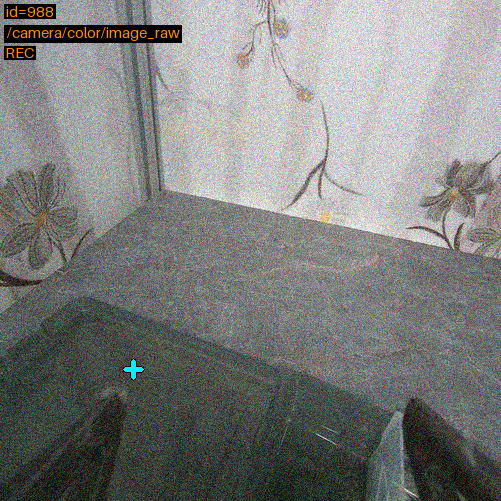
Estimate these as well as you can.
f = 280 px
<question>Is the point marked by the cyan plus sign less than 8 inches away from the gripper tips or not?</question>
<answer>Yes</answer>
